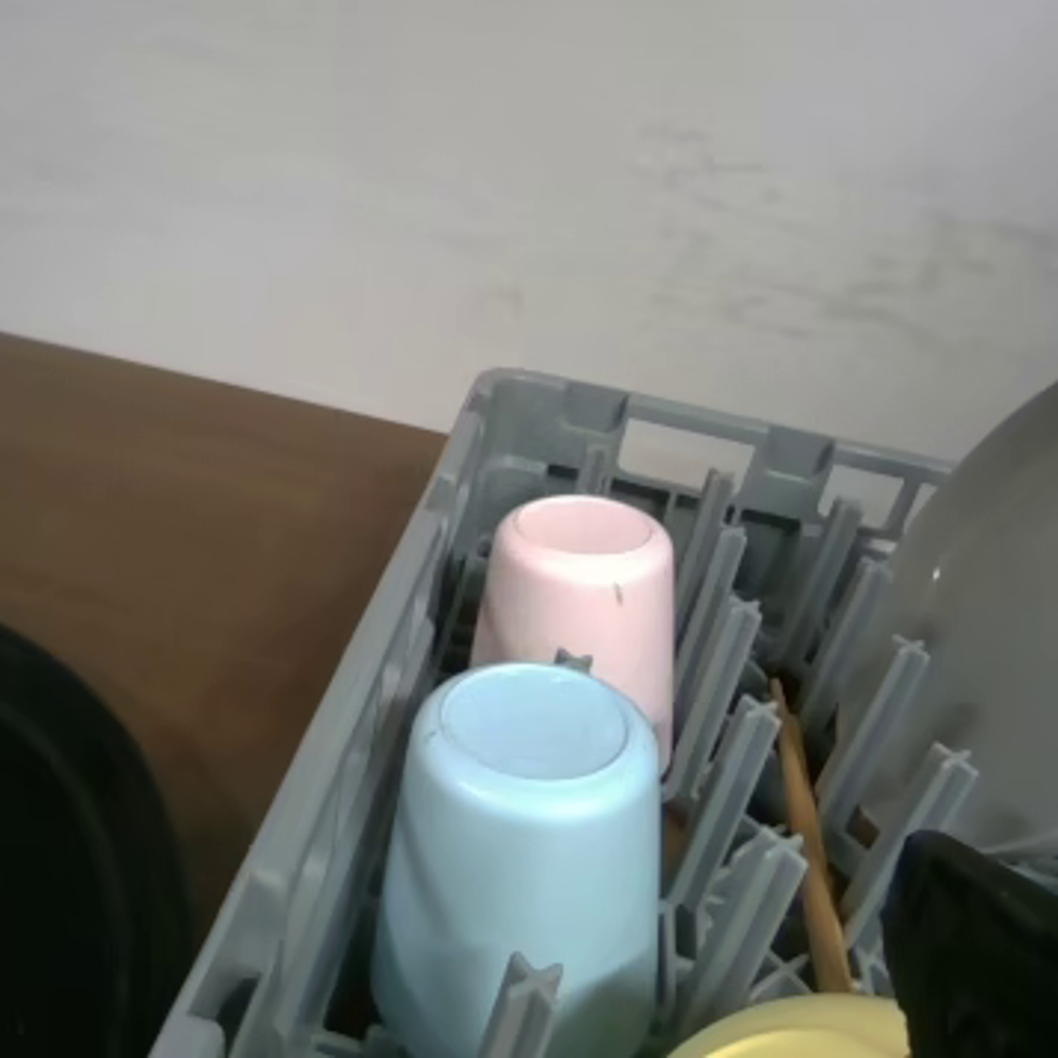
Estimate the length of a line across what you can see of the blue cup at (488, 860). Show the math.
Physical span ≈ 6.5 cm
Edges: (386, 860), (659, 860)
Apparent span = 659 − 386 = 273 px
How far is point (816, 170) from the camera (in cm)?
53.2
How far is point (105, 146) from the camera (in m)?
0.605
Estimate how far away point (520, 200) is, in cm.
57.1
